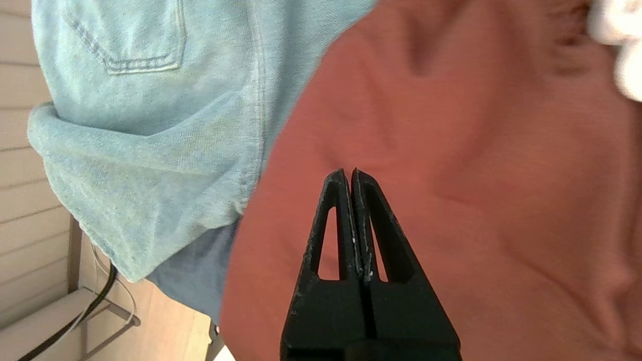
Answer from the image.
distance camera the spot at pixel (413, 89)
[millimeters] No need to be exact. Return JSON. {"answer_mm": 144}
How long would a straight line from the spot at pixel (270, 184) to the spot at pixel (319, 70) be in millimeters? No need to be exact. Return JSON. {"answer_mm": 72}
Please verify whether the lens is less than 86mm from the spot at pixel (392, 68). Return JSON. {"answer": false}
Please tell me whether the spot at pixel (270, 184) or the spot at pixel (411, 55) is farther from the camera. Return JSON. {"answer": "spot at pixel (270, 184)"}
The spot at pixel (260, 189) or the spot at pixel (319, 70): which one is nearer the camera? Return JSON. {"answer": "spot at pixel (319, 70)"}
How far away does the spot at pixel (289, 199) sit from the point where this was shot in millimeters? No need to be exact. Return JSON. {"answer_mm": 193}
